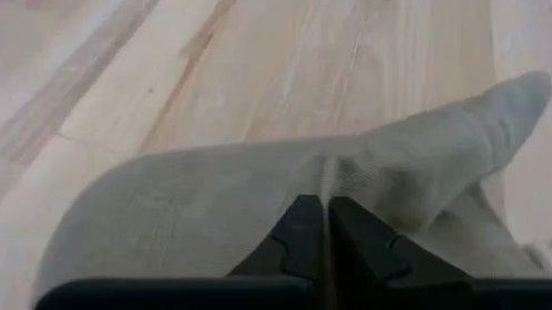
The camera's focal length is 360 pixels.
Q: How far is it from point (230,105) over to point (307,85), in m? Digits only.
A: 0.050
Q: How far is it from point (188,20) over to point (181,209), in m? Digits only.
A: 0.142
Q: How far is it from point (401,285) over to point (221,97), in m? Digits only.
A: 0.172
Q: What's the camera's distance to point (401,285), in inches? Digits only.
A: 2.2
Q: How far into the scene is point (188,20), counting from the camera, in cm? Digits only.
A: 24.5
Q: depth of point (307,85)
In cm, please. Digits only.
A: 22.1
